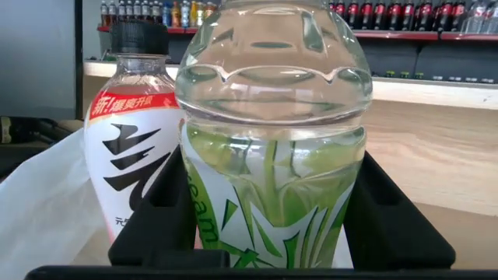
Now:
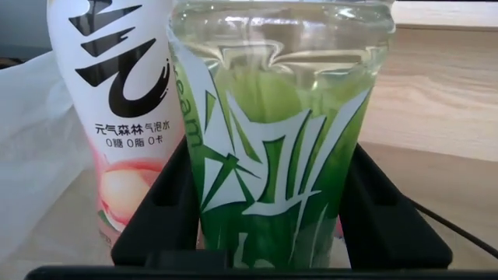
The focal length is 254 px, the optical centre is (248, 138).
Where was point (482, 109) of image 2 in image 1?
[466, 165]
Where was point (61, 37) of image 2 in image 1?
[94, 153]
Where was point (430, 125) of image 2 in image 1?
[419, 178]
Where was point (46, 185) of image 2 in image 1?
[60, 251]
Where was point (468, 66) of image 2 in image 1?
[449, 126]
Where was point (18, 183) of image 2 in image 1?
[37, 253]
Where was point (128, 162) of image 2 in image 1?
hidden
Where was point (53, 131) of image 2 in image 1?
[71, 201]
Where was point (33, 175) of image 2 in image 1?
[51, 244]
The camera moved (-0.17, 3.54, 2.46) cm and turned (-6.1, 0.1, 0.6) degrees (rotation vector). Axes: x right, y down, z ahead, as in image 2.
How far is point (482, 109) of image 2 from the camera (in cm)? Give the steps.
In image 1: (466, 165)
Lens distortion: small
Corrected for the turn = (466, 165) rotated by (6.1, -0.1, -0.6) degrees = (464, 136)
Disparity in y = 136 - 109 = 27 px
Pixels from centre = 136 - 138 = -2 px
Depth = (focal length * move down - pixels from centre * move ahead) / disparity = (254 * 3.54 - (-2) * 2.46) / 27 = (899.16 - (-4.92)) / 27 = 904.08 / 27 = 33.5 cm
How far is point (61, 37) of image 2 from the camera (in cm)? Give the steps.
In image 1: (94, 153)
Lens distortion: small
Corrected for the turn = (94, 153) rotated by (6.1, -0.1, -0.6) degrees = (94, 128)
Disparity in y = 128 - 37 = 91 px
Pixels from centre = 128 - 138 = -10 px
Depth = (focal length * move down - pixels from centre * move ahead) / disparity = (254 * 3.54 - (-10) * 2.46) / 91 = (899.16 - (-24.6)) / 91 = 923.76 / 91 = 10.2 cm
